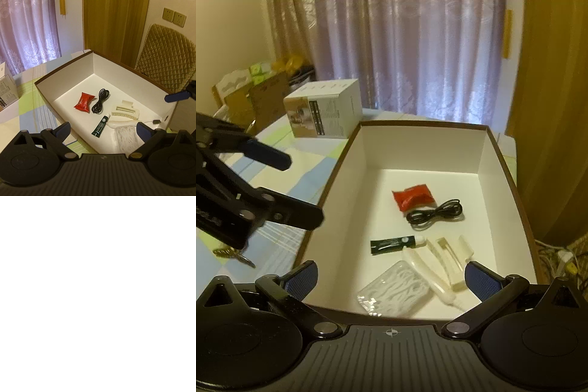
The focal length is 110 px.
The red packet at (82, 101) has a depth from the camera of 14 inches.
The open box at (69, 75) has a depth from the camera of 15 inches.
The spot at pixel (115, 33) has a depth from the camera of 25 inches.
The white handled brush at (121, 122) has a depth from the camera of 13 inches.
The spot at pixel (157, 146) has a depth from the camera of 3 inches.
The dark green tube at (101, 127) has a depth from the camera of 13 inches.
